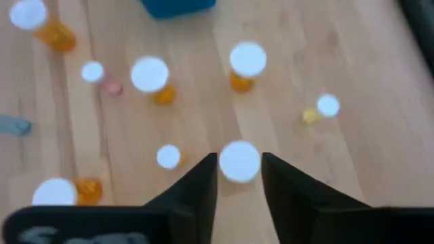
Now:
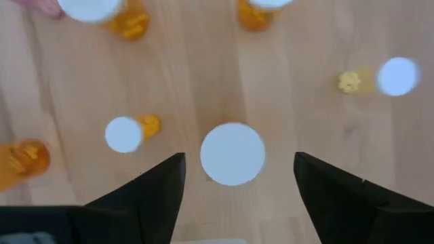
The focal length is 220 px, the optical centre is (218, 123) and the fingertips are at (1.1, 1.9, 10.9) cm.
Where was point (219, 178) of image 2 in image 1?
[233, 176]
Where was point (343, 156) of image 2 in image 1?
[317, 167]
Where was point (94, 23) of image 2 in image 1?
[149, 92]
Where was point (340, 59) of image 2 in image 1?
[300, 104]
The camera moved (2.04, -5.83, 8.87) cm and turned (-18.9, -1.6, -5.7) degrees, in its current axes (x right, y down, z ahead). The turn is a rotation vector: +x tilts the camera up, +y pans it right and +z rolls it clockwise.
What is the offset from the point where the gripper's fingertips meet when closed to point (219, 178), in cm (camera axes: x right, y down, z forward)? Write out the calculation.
Same point in image 1: (233, 176)
Lens distortion: small
With the camera's turn undone = (233, 176) rotated by (18.9, 1.6, 5.7) degrees = (237, 104)
Disparity in y = 104 − 178 = -74 px
Pixels from centre = 104 − 123 = -19 px
Depth = (focal length × move down − pixels from centre × move ahead) ÷ disparity = (220 × (-5.83) − (-19) × 8.87) ÷ (-74) = (-1282.6 − (-168.53)) ÷ (-74) = -1114.07 ÷ (-74) = 15.1 cm
Right of the camera = (x − centre x) × depth ÷ focal length = (219 − 218) × 15.1 ÷ 220 = 0.1 cm
Down from the camera = (y − centre y) × depth ÷ focal length = (178 − 123) × 15.1 ÷ 220 = 3.8 cm
From the fingertips = (right, down, depth) − fingertips = (0.1, 3.8, 15.1) − (1.1, 1.9, 10.9) = (-1.0, 1.9, 4.2) cm
Would closing now pinch that exact spot? no
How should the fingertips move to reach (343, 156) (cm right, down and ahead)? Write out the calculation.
Same point in image 1: (317, 167)
Lens distortion: small
With the camera's turn undone = (317, 167) rotated by (18.9, 1.6, 5.7) degrees = (321, 104)
Disparity in y = 104 − 156 = -52 px
Pixels from centre = 104 − 123 = -19 px
Depth = (focal length × move down − pixels from centre × move ahead) ÷ disparity = (220 × (-5.83) − (-19) × 8.87) ÷ (-52) = (-1282.6 − (-168.53)) ÷ (-52) = -1114.07 ÷ (-52) = 21.4 cm
Right of the camera = (x − centre x) × depth ÷ focal length = (343 − 218) × 21.4 ÷ 220 = 12.2 cm
Down from the camera = (y − centre y) × depth ÷ focal length = (156 − 123) × 21.4 ÷ 220 = 3.2 cm
From the fingertips = (right, down, depth) − fingertips = (12.2, 3.2, 21.4) − (1.1, 1.9, 10.9) = (11.1, 1.3, 10.5) cm
Would closing now pinch that exact spot? no
